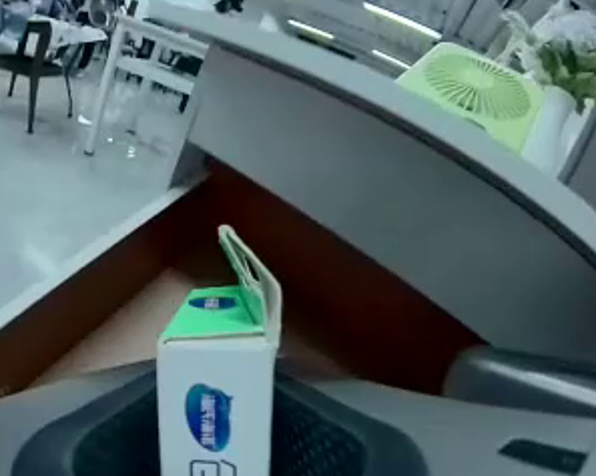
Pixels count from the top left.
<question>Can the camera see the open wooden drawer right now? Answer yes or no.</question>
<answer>yes</answer>
